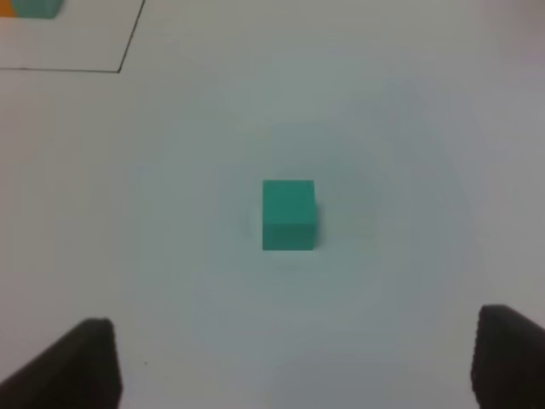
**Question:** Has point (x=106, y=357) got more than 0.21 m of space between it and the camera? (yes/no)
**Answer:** No

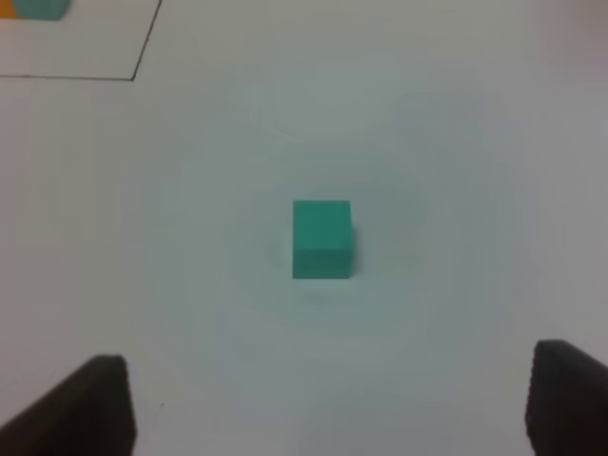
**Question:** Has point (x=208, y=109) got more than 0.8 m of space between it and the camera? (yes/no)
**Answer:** No

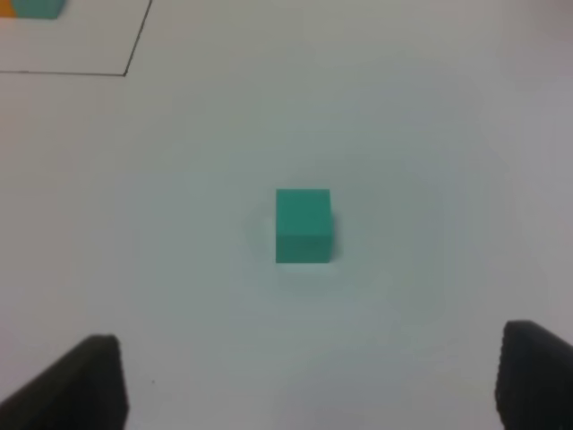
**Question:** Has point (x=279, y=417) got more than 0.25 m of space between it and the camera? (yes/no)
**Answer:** Yes

